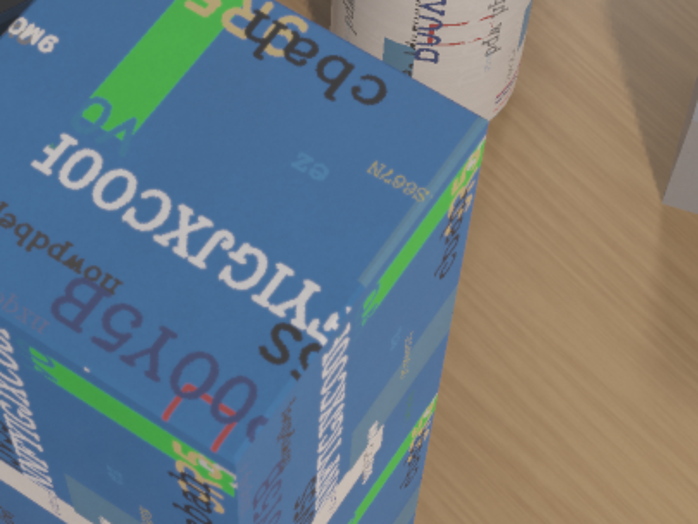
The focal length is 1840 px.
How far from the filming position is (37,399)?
272 mm

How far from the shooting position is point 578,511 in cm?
46.1

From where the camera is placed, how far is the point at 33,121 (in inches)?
10.40

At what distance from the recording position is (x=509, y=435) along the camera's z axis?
469 millimetres

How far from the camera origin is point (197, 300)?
25.2 cm

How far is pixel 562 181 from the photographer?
0.505 metres

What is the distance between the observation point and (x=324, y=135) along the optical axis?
26.5 centimetres

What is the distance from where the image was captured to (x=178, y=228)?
257 mm
